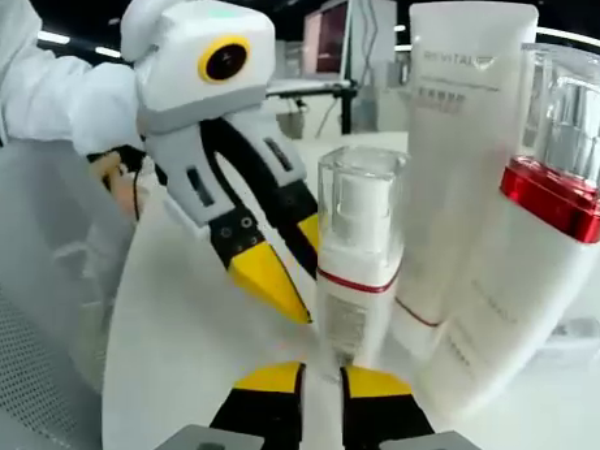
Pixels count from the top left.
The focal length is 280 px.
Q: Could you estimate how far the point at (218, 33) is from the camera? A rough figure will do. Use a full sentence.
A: Seen from the camera, the point at (218, 33) lies at a depth of 10cm.
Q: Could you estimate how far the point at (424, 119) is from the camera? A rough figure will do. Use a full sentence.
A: Seen from the camera, the point at (424, 119) lies at a depth of 10cm.
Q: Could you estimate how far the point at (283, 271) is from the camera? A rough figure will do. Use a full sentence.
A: Seen from the camera, the point at (283, 271) lies at a depth of 13cm.
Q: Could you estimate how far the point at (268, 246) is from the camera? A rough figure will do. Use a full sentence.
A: Seen from the camera, the point at (268, 246) lies at a depth of 13cm.
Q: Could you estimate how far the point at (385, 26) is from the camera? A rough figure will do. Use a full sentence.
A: Seen from the camera, the point at (385, 26) lies at a depth of 347cm.
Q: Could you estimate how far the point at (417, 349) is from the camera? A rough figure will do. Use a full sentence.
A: Seen from the camera, the point at (417, 349) lies at a depth of 14cm.
